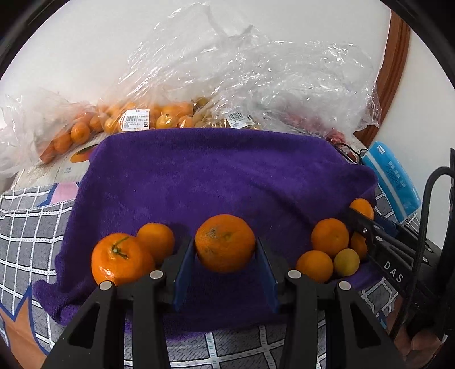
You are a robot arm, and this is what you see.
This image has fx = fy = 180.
How do the large mandarin near (225, 242) and the purple towel near (216, 175) compare, which is closer to the camera?
Answer:
the large mandarin
need width of the large mandarin near (225, 242)
Give it in meters.
Answer:
0.040 meters
